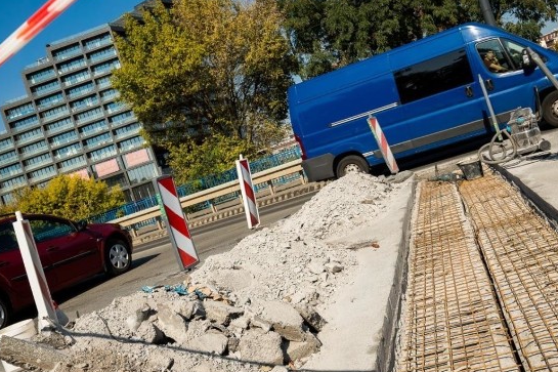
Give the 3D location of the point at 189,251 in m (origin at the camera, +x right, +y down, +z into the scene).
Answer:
(-1.14, 0.84, 6.78)

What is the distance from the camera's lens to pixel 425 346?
3.39 m

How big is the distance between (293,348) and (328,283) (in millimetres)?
1443

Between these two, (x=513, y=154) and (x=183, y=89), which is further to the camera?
(x=183, y=89)

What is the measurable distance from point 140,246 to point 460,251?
1440 centimetres

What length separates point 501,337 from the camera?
315cm

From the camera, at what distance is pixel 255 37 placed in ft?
96.8

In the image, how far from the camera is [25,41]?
2354 mm

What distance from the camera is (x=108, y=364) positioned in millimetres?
3071

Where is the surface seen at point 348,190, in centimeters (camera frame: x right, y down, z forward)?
(121, 7, 899)

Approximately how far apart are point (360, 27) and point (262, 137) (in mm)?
8929

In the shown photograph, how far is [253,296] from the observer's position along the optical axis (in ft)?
14.6

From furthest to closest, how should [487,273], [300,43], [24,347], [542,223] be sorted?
[300,43]
[542,223]
[487,273]
[24,347]

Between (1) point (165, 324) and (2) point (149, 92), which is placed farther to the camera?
(2) point (149, 92)

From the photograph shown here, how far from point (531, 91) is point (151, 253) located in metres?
9.90

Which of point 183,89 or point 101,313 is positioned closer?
point 101,313

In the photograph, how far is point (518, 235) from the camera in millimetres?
4927

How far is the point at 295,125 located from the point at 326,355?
10.1m

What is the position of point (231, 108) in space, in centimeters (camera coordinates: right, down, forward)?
(-280, -467, 3117)

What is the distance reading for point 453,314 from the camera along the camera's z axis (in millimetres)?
3715

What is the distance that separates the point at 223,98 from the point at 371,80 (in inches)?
769

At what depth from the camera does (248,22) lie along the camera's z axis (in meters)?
29.2

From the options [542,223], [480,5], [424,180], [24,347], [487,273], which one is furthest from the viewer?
[480,5]
